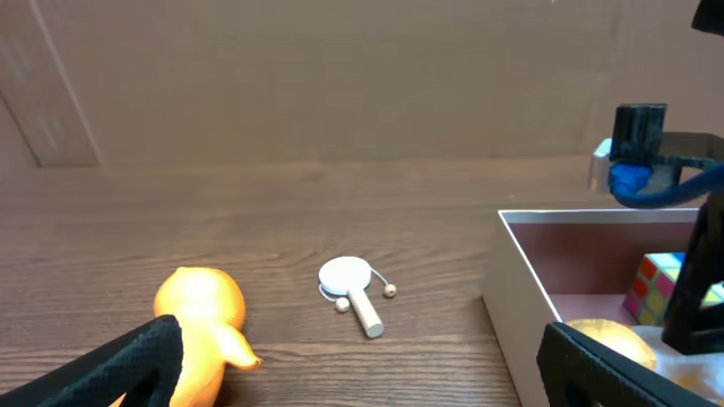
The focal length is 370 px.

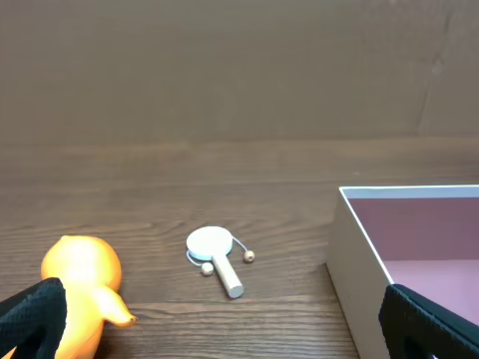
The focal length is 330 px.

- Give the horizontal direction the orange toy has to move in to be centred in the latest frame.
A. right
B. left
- A.
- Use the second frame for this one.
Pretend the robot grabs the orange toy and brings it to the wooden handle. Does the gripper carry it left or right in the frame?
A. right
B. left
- A.
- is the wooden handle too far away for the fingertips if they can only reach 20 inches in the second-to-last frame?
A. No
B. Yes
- A.
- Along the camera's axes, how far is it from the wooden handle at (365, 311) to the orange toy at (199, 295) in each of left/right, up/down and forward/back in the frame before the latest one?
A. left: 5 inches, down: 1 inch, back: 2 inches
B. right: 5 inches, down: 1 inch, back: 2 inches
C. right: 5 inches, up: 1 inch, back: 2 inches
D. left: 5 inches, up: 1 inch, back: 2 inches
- D.
